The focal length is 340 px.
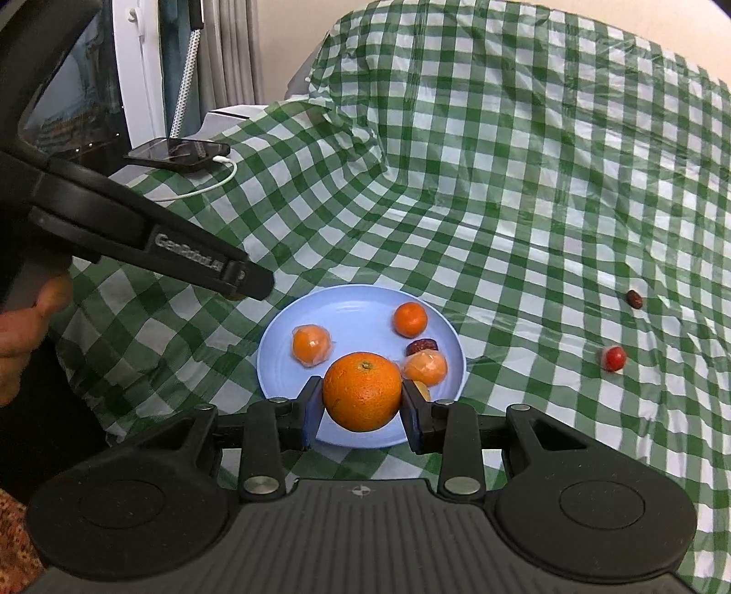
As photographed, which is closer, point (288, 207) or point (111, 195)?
point (111, 195)

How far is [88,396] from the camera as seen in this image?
0.777 ft

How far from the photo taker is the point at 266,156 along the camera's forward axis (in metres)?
0.436

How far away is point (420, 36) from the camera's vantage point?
0.503 meters

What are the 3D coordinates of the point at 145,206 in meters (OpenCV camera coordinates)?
(-0.063, -0.028, 0.080)

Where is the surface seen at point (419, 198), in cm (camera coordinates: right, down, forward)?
(10.3, -19.5, 60.0)

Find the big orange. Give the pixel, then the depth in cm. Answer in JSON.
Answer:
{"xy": [362, 393], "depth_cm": 12.6}

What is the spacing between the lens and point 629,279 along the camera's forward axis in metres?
0.423

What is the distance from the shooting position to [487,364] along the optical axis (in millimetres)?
337

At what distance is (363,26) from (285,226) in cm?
48.5

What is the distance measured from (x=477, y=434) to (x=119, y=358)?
297 millimetres

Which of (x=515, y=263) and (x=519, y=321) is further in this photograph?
(x=515, y=263)

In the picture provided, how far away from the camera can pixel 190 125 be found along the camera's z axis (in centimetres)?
72.3

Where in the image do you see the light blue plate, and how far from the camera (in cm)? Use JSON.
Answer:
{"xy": [360, 302], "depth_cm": 39.0}

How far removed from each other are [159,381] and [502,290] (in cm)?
41.5

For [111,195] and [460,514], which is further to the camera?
[111,195]

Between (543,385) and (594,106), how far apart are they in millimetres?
499

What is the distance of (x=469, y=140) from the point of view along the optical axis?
1.791 feet

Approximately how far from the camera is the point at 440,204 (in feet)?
1.923
